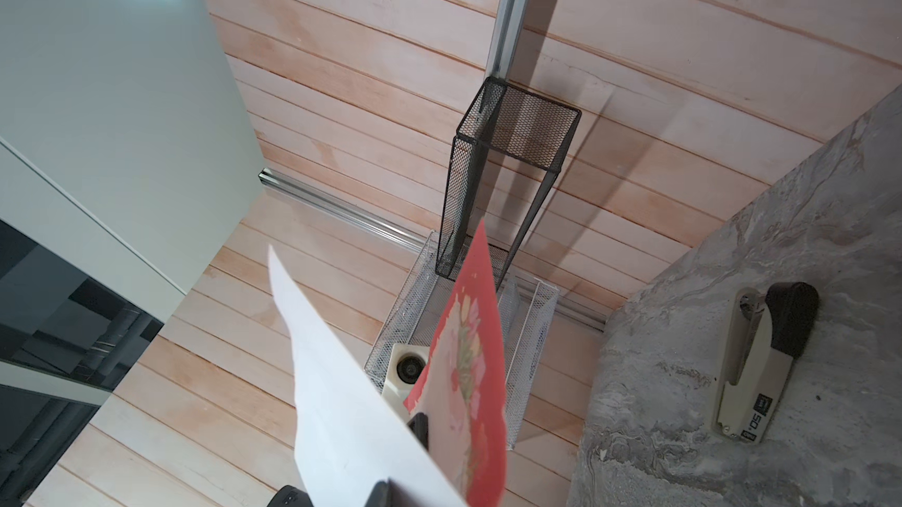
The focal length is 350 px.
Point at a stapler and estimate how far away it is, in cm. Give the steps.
Position in the image: (768, 325)
Edge pixels: (733, 439), (781, 282)
Size in pixels = sqrt((781 - 733)^2 + (439 - 282)^2) = 164 px
True size: about 14.6 cm
Depth = focal length * true size / size in pixels = 350 * 14.6 / 164 = 31.2 cm
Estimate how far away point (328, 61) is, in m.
0.626
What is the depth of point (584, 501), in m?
0.574
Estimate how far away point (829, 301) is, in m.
0.309
